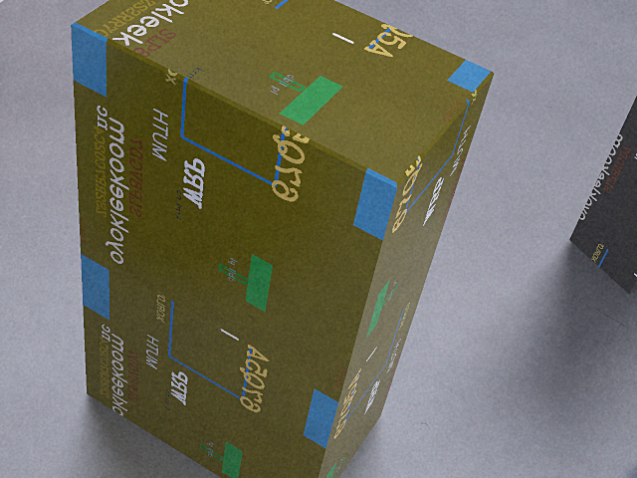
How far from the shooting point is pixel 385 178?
9.03 inches

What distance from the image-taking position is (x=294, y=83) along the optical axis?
249 mm

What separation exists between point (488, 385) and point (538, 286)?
0.065 metres

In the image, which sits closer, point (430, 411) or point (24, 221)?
point (430, 411)

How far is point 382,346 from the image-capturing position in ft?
1.022

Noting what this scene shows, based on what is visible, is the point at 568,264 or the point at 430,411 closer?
the point at 430,411

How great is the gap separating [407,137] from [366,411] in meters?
0.136

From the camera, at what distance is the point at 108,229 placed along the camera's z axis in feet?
0.982

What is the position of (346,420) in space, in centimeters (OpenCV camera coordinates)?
(0.9, 5.8, 31.8)

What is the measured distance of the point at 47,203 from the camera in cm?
43.6

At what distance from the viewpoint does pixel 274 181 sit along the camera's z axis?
0.249m

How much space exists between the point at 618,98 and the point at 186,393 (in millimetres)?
334

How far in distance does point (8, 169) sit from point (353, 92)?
0.247m

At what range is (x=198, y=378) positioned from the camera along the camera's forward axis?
32.3cm

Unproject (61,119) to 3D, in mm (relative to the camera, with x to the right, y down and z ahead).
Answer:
(-124, -58, 476)

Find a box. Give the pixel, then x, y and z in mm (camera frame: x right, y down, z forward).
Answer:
(259, 218), at (-16, -5, 260)

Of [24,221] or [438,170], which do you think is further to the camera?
[24,221]

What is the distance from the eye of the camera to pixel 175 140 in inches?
10.20
